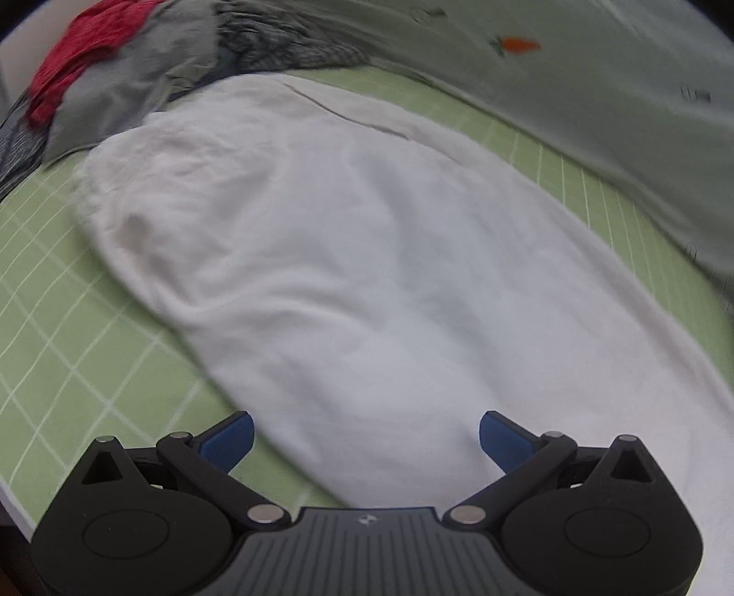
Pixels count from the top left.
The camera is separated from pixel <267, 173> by 21.4 centimeters.
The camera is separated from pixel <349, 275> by 20.4 centimeters.
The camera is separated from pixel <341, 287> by 20.0 centimeters.
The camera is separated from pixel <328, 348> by 18.3 centimeters.
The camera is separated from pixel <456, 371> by 19.6 centimeters.
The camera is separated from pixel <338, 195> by 22.3 centimeters.
